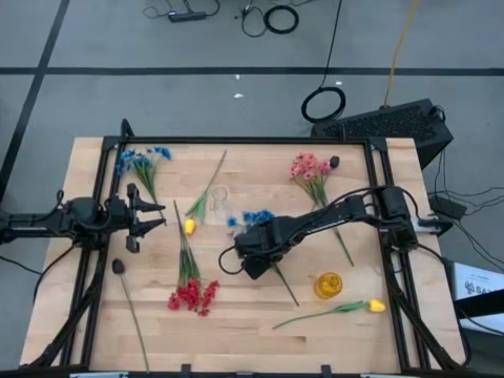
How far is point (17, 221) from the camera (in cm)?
86.3
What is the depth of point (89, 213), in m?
0.790
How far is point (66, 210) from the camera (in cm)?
78.8
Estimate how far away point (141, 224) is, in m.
0.855
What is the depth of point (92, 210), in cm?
80.0
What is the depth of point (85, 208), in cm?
78.7
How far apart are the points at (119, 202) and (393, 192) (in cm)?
62.7
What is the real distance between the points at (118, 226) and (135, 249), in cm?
7.6
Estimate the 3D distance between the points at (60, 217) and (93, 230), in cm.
9.2
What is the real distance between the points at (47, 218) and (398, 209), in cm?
84.1
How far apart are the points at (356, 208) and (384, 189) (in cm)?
8.7
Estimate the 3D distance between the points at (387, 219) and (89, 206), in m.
0.670
